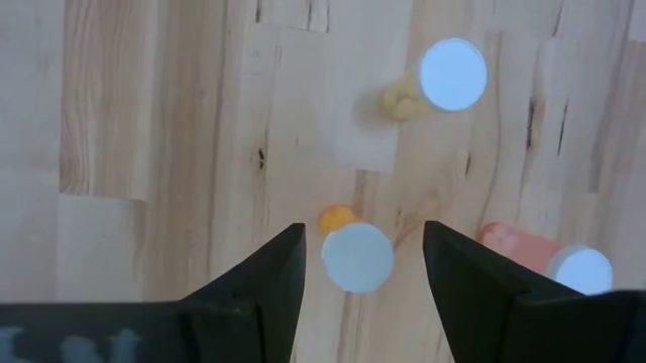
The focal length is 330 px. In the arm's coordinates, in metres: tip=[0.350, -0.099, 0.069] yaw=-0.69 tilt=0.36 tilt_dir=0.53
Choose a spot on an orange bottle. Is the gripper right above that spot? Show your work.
Orange bottle: at (354, 256)
Going straight down, the gripper lands at: (347, 230)
Gap right in the image: about 0.003 m
Gap up in the image: about -0.010 m
Image right, in the arm's axes = (cos(yaw), sin(yaw)) = (cos(-0.69), sin(-0.69)) = (0.771, -0.637)
Image up, in the arm's axes = (-sin(yaw), cos(yaw)) = (0.637, 0.771)
Move = gap right * image right + gap up * image up = 0.003 * (0.771, -0.637) + (-0.010) * (0.637, 0.771) = (-0.004, -0.010) m
Target = tip + move = (0.350, -0.099) + (-0.004, -0.010) = (0.346, -0.109) m
Distance to move = sqrt((-0.004)^2 + (-0.010)^2) = 0.011 m
Lined up (within 0.02 m)? 0.011 < 0.02, so yes
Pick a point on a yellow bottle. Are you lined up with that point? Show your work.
Yellow bottle: at (451, 75)
Going straight down, the gripper lands at: (347, 230)
Gap right in the image: about 0.039 m
Gap up in the image: about 0.058 m
Image right, in the arm's axes = (cos(yaw), sin(yaw)) = (cos(-0.69), sin(-0.69)) = (0.771, -0.637)
Image up, in the arm's axes = (-sin(yaw), cos(yaw)) = (0.637, 0.771)
Move = gap right * image right + gap up * image up = 0.039 * (0.771, -0.637) + 0.058 * (0.637, 0.771) = (0.067, 0.020) m
Target = tip + move = (0.350, -0.099) + (0.067, 0.020) = (0.417, -0.079) m
Distance to move = sqrt(0.067^2 + 0.020^2) = 0.070 m
Lined up (within 0.02 m)? 0.070 >= 0.02, so no
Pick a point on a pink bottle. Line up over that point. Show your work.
Pink bottle: at (577, 268)
Going straight down, the gripper lands at: (347, 230)
Gap right in the image: about 0.100 m
Gap up in the image: about -0.020 m
Image right, in the arm's axes = (cos(yaw), sin(yaw)) = (cos(-0.69), sin(-0.69)) = (0.771, -0.637)
Image up, in the arm's axes = (-sin(yaw), cos(yaw)) = (0.637, 0.771)
Move = gap right * image right + gap up * image up = 0.100 * (0.771, -0.637) + (-0.020) * (0.637, 0.771) = (0.064, -0.079) m
Target = tip + move = (0.350, -0.099) + (0.064, -0.079) = (0.414, -0.178) m
Distance to move = sqrt(0.064^2 + (-0.079)^2) = 0.102 m
Lined up already (within 0.02 m)? 0.102 >= 0.02, so no
